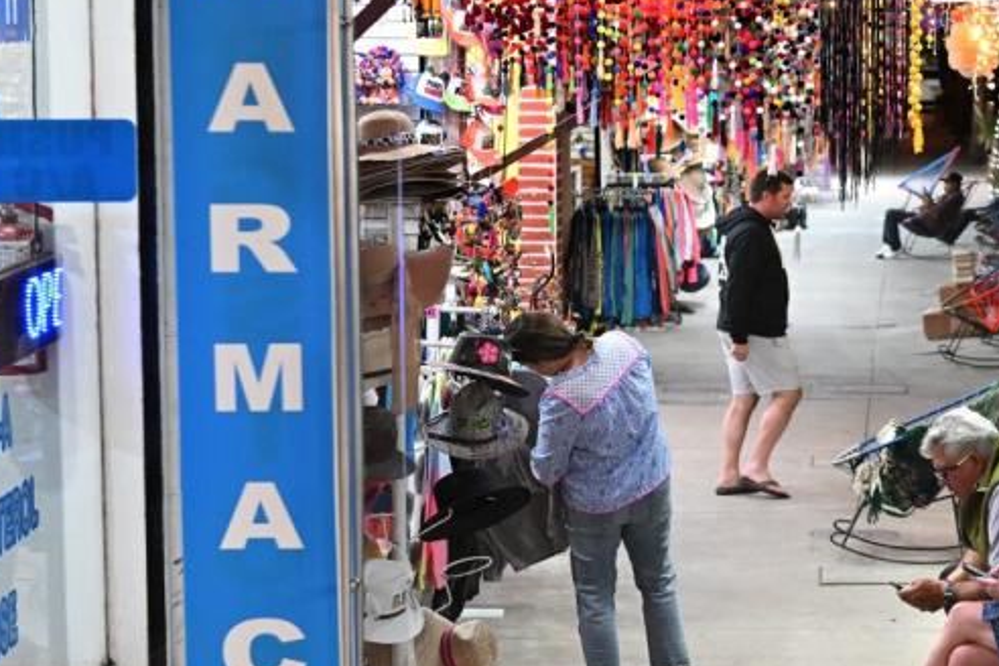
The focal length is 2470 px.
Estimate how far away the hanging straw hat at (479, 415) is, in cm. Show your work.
Edges: (427, 427), (532, 427)
True size ≈ 35.7 cm
Size in pixels = 532 - 427 = 105 px
Distance = focal length × true size / size in pixels = 2470 × 35.7 / 105 = 839.8 cm
